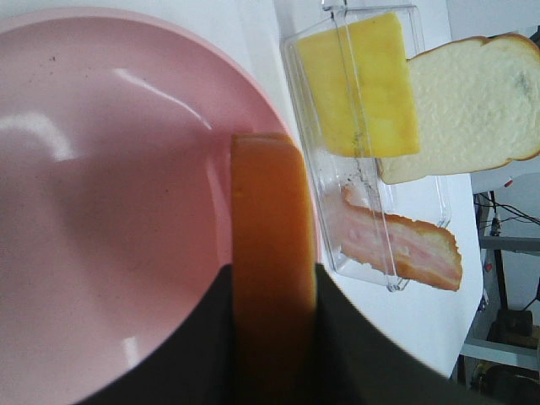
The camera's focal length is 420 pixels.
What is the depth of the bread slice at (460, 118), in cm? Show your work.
True size ≈ 10.0 cm
Opposite edges: (450, 43), (468, 171)
Apparent size = √((468 - 450)² + (171 - 43)²) = 129 px
Distance = focal length · true size / apparent size = 420 · 10.0 / 129 = 32.6 cm
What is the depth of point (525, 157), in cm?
31.4
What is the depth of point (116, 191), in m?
0.175
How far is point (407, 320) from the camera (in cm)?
42.6
